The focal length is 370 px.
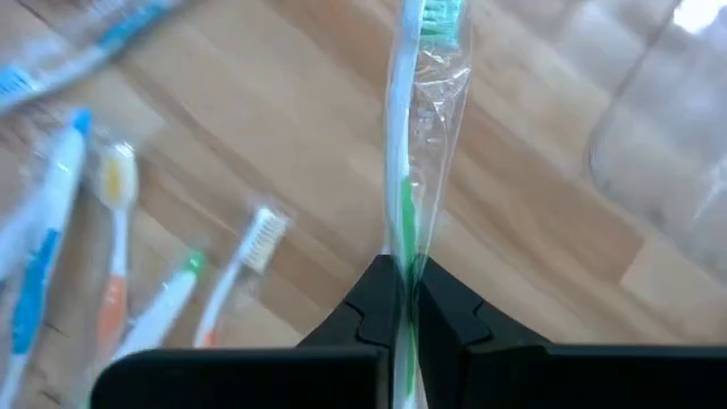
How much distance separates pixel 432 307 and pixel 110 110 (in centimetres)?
20.6

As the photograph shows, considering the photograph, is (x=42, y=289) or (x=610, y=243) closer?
(x=42, y=289)

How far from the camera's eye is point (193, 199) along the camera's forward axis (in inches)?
7.65

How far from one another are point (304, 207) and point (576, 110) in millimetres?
173

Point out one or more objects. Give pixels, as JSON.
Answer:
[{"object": "wrapped green-and-white toothbrush", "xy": [411, 125]}]

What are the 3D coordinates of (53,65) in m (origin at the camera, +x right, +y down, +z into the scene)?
(-0.168, -0.074, 0.194)

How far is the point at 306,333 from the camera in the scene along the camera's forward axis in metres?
0.194

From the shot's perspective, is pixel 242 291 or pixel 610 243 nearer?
pixel 242 291

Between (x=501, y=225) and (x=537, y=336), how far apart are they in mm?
155

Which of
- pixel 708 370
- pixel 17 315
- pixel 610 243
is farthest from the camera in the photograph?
pixel 610 243

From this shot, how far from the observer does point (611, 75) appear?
229 millimetres

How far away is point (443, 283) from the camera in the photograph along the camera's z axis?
84mm

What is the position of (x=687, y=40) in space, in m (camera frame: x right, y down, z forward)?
(0.205, -0.107, 0.237)

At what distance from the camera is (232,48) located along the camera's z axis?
0.672ft

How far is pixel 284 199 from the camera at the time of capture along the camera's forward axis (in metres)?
0.200

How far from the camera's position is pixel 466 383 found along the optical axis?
5.8cm

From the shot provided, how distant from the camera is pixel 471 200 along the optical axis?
0.693ft
